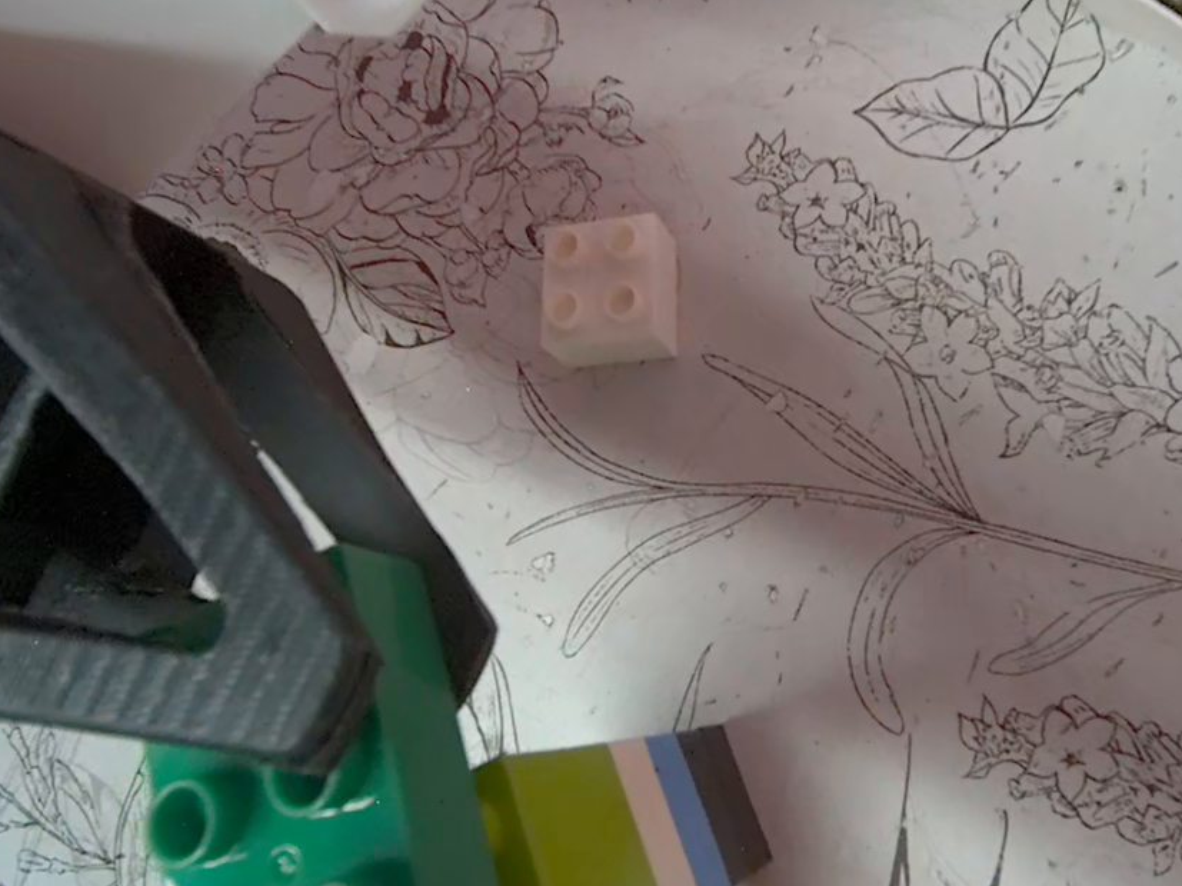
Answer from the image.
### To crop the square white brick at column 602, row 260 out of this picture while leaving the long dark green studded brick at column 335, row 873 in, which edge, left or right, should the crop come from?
right

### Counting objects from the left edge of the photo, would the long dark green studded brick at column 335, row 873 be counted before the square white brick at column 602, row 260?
yes

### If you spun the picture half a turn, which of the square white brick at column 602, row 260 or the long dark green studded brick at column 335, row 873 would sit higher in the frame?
the long dark green studded brick

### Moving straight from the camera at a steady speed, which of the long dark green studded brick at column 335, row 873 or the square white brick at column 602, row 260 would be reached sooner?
the long dark green studded brick

